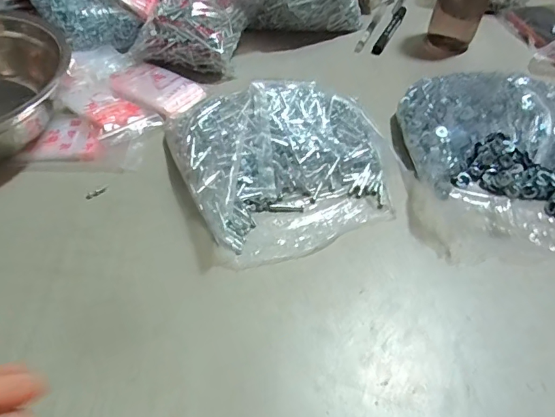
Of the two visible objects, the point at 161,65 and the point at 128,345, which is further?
the point at 161,65

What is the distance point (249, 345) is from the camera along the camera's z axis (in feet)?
1.164

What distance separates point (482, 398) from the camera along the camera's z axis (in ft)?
1.089

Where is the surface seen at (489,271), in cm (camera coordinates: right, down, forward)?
(19.0, 5.7, 40.5)

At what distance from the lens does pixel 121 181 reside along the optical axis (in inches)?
18.03

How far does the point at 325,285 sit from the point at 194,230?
0.129 meters

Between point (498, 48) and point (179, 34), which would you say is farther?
point (498, 48)

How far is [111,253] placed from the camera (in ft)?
1.309

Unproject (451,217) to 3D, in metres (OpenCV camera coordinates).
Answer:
(0.172, 0.009, 0.445)

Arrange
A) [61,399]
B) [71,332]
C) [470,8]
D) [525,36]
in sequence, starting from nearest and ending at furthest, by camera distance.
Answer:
[61,399] < [71,332] < [470,8] < [525,36]

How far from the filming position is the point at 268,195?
17.46 inches

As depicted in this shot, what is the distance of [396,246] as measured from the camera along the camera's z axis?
1.381ft

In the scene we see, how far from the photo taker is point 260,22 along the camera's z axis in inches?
25.52

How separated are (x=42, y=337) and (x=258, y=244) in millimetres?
189

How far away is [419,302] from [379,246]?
0.063 meters

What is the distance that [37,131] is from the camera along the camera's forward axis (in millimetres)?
485

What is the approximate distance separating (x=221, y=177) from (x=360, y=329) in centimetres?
18.6

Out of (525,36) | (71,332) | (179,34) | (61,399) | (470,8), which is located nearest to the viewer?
(61,399)

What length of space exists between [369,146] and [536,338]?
9.15 inches

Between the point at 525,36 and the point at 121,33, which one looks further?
the point at 525,36

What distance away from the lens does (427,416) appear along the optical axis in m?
0.326

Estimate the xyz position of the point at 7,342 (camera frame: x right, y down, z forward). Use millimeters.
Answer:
(-207, 103, 345)

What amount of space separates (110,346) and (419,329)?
0.245 metres
